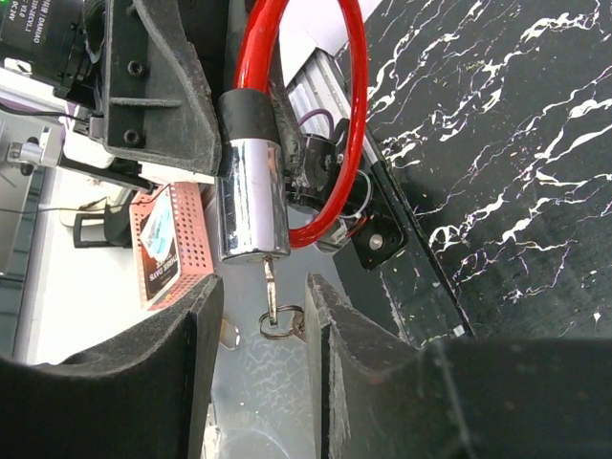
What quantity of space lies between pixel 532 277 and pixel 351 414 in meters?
0.368

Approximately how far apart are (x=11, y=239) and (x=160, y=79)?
0.858 m

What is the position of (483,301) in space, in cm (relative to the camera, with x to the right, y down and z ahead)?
(16.9, 6.9, 40.4)

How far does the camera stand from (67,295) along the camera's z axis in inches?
85.62

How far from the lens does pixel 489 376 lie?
0.033 metres

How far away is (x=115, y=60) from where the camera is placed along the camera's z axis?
17.4 centimetres

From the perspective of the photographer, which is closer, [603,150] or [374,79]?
[603,150]

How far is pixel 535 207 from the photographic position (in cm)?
38.6

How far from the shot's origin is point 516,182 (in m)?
0.405

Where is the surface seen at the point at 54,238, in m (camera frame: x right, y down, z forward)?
(-1.464, 0.053, 2.326)

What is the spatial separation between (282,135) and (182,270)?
68.6 cm

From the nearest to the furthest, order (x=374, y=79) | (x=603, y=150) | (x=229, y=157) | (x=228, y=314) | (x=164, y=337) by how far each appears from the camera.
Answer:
(x=164, y=337) < (x=229, y=157) < (x=603, y=150) < (x=374, y=79) < (x=228, y=314)

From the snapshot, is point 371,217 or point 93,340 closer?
point 371,217

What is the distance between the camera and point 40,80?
238mm

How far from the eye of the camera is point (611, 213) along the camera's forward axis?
0.341 m

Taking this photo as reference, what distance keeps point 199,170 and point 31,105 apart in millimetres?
644

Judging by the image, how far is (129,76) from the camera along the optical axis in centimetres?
17.8

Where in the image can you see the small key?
[270,282]
